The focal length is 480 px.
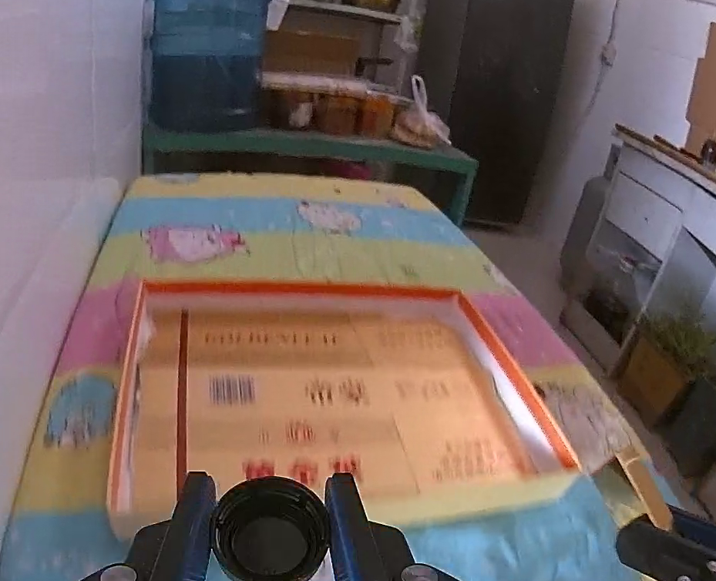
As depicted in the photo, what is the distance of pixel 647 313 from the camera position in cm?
132.1

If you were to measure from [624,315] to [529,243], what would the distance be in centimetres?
92.7

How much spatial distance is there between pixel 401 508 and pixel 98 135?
52.2 centimetres

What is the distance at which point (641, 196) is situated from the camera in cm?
132.6

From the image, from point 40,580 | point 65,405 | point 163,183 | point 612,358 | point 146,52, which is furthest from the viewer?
point 612,358

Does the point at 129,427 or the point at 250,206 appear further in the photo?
the point at 250,206

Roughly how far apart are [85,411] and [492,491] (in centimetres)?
27.4

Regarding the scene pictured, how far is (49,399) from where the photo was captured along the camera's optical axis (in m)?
0.281

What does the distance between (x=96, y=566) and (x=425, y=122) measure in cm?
116.2

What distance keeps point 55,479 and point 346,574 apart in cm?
23.8

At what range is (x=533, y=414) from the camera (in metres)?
0.348

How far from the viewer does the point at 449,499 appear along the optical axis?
253 millimetres

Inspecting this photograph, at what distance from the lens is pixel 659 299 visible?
130.2 centimetres

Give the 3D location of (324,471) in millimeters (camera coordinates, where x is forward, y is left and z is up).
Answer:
(284, 19, -113)

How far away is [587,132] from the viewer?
212.3 centimetres

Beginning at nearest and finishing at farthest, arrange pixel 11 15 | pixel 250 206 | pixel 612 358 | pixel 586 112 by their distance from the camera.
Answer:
pixel 11 15, pixel 250 206, pixel 612 358, pixel 586 112

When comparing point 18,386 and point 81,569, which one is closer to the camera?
point 81,569

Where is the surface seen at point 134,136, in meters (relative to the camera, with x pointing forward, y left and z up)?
(0.805, 0.409, 0.310)

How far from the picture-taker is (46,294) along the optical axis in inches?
12.21

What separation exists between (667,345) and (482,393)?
1205 mm

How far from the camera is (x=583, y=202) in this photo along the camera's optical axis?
1847 millimetres

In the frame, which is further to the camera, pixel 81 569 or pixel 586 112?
pixel 586 112

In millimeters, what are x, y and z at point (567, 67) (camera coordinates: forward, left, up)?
(2147, -1139, 1195)
